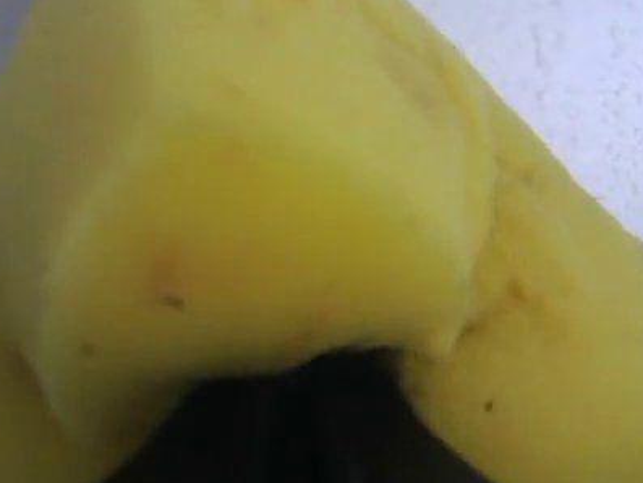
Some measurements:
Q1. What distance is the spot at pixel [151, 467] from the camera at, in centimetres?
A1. 7.9 cm

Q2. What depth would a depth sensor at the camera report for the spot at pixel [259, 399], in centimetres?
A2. 9.7 cm

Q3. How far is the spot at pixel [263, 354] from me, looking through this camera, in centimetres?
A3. 10.3 cm

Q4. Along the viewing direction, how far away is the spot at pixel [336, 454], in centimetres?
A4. 8.3 cm

